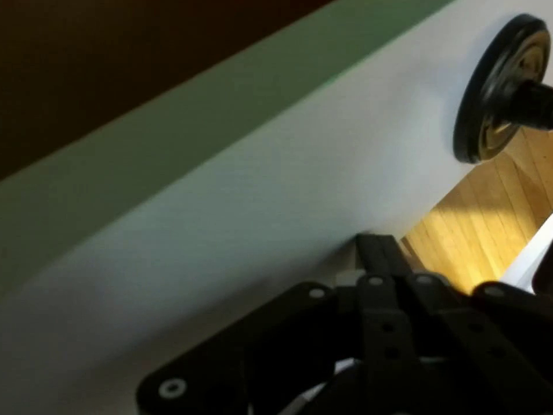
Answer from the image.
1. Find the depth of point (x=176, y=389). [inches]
3.4 inches or so.
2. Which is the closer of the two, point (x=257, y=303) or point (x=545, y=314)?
The nearer one is point (x=545, y=314).
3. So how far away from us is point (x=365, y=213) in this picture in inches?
The depth is 6.4 inches.
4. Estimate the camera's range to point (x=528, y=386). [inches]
The depth is 2.9 inches.
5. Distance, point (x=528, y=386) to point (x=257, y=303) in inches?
I get 3.5 inches.
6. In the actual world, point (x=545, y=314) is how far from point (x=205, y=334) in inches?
3.8 inches
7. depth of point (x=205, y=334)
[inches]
Close to 5.3 inches.
